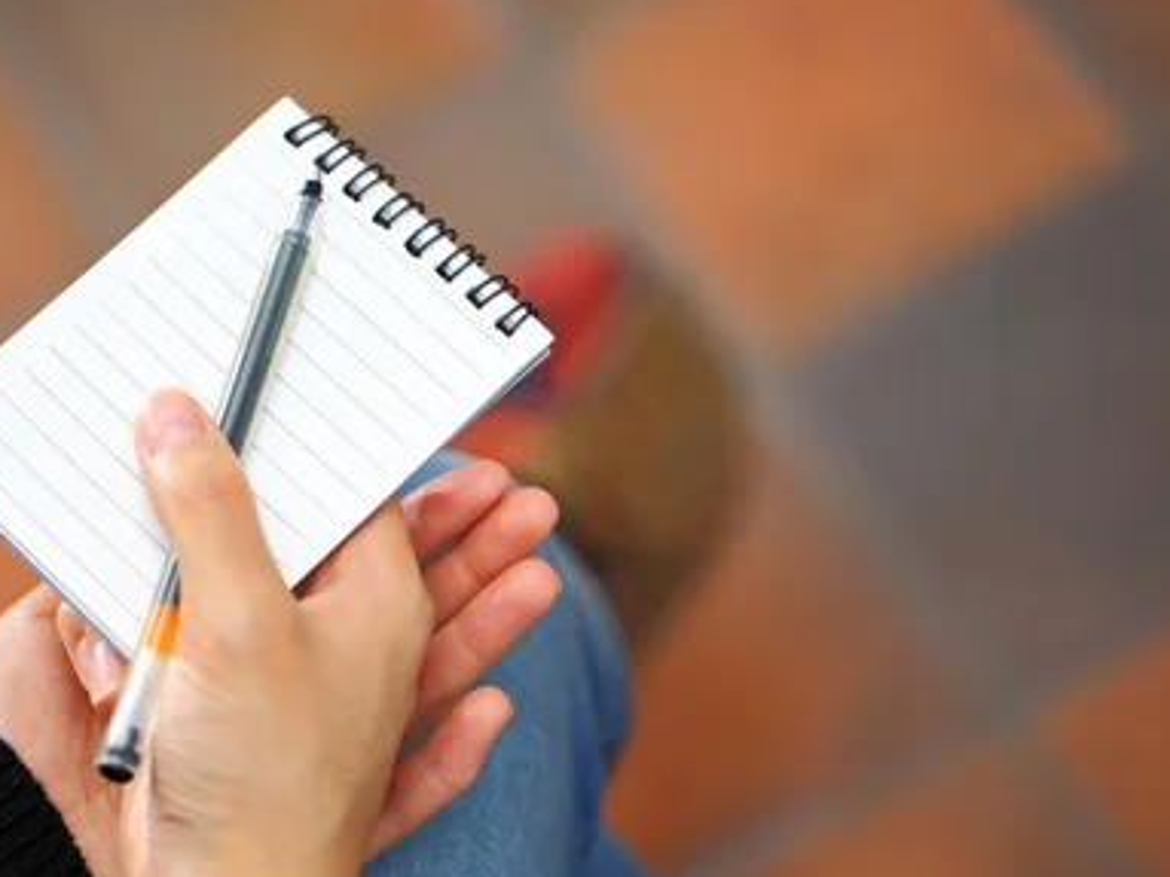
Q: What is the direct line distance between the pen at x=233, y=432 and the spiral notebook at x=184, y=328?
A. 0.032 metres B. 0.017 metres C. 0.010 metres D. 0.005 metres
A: A.
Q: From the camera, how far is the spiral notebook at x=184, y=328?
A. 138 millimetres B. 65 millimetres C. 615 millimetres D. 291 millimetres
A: C.
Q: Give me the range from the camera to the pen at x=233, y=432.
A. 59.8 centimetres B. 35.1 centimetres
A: A.
